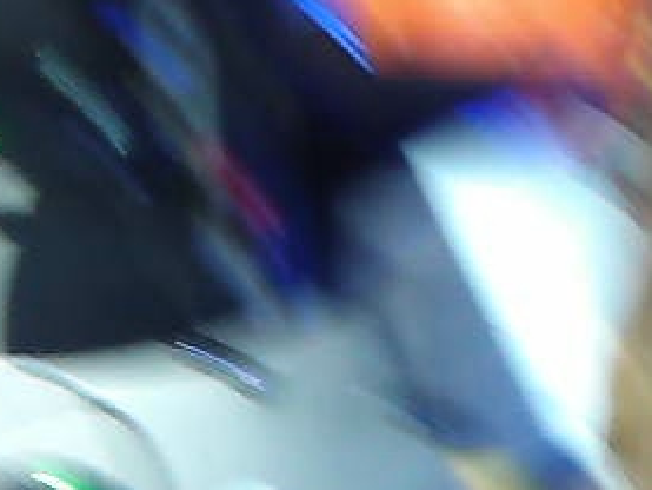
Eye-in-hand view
The distance between the lens and the spot at x=74, y=38 is 23 cm.
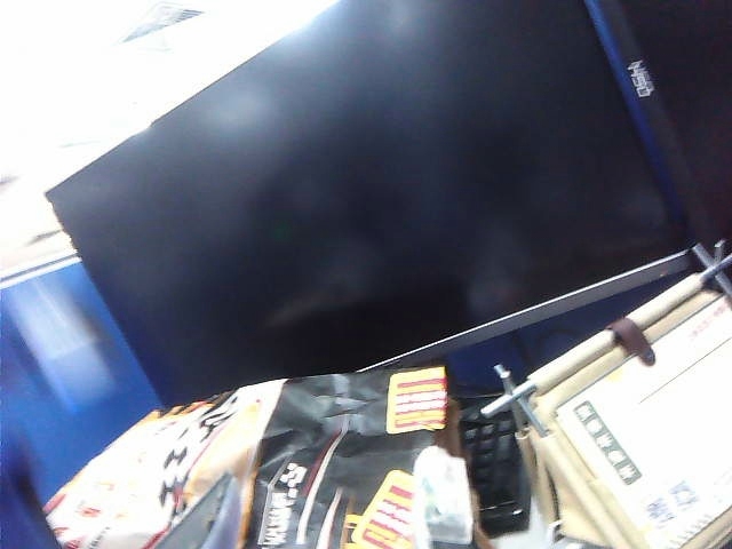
The distance between the lens and the spot at x=471, y=391 is 63 cm.
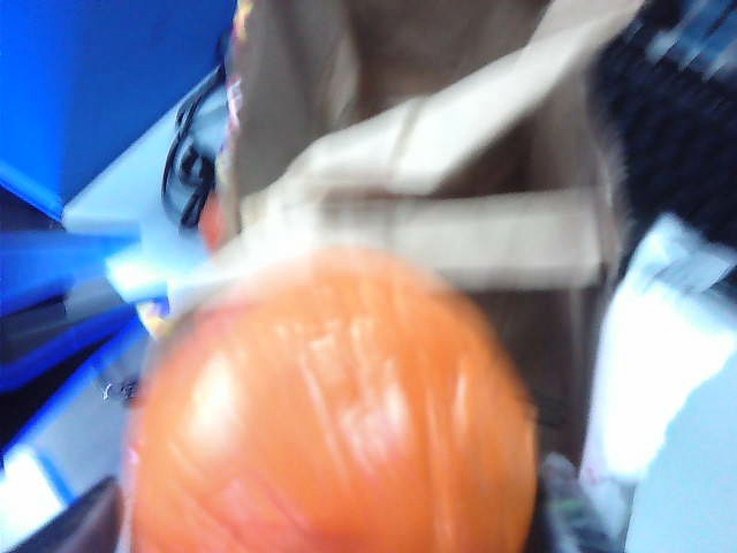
The distance between the lens and the spot at x=30, y=411 is 19 cm.
